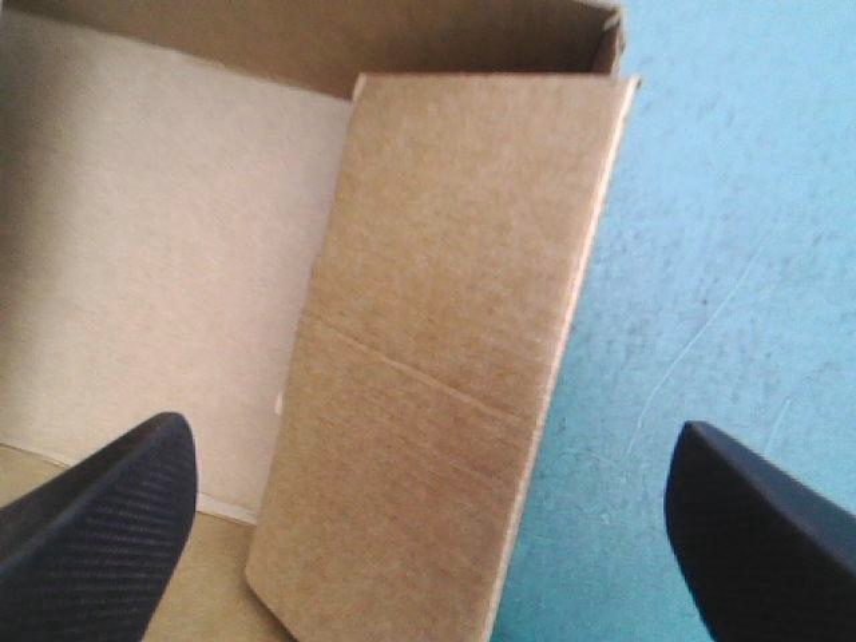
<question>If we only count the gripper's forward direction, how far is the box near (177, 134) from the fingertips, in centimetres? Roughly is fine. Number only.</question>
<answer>18</answer>
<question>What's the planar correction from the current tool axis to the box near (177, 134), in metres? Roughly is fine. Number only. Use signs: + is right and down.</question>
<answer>(-0.11, -0.04)</answer>
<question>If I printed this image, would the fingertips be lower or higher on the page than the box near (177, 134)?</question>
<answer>lower</answer>
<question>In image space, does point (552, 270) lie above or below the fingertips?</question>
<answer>above</answer>
